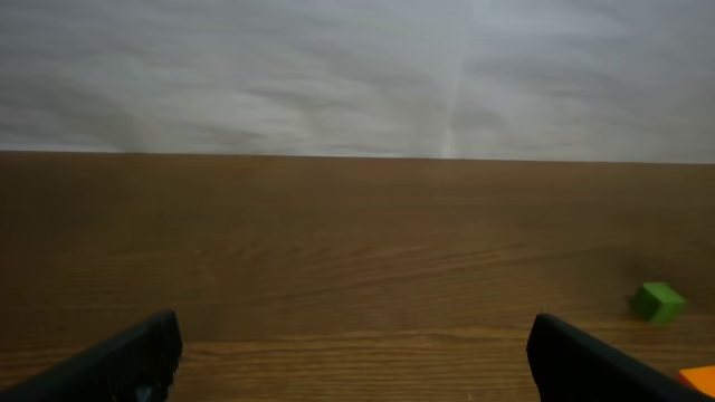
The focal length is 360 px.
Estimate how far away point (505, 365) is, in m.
0.293
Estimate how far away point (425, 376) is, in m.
0.280
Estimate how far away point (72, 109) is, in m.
0.554
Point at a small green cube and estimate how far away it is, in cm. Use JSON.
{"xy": [659, 303], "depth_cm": 33.8}
